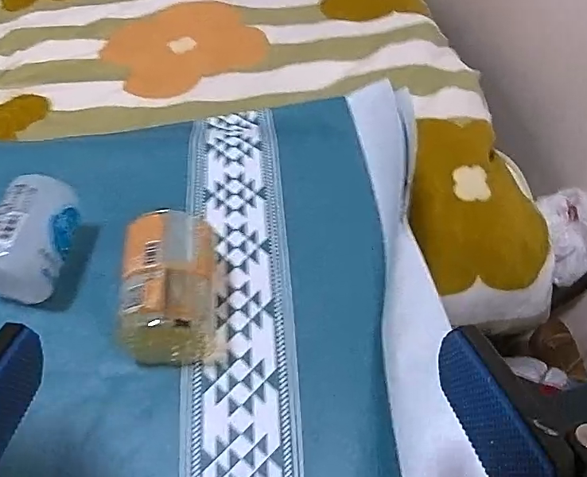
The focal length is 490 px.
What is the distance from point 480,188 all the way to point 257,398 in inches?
14.45

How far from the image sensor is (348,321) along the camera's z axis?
0.32 meters

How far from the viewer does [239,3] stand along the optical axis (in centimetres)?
87.3

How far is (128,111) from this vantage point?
0.70 m

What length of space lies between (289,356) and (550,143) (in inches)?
27.95

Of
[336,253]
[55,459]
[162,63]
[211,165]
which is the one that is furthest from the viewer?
[162,63]

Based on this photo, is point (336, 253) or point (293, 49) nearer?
point (336, 253)

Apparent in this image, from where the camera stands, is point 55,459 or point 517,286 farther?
point 517,286

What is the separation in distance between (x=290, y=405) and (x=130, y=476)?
10.6cm

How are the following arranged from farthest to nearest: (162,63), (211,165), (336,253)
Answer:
1. (162,63)
2. (211,165)
3. (336,253)

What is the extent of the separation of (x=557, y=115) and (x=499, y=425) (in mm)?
824

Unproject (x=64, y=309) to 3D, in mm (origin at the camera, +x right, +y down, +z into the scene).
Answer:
(-158, 53, 313)

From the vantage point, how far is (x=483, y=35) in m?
0.93

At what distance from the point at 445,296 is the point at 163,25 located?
68.6cm

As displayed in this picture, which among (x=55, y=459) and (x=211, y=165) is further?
(x=211, y=165)

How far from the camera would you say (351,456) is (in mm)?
269

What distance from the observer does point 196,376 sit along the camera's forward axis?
0.29m

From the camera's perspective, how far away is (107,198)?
1.220 feet

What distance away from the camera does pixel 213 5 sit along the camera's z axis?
0.86 metres

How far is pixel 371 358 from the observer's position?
305 mm

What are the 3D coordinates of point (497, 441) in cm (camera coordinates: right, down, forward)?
(4.2, 4.2, 8.7)

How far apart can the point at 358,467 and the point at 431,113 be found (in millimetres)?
494

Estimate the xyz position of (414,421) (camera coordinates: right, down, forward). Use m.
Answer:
(0.064, 0.096, 0.239)
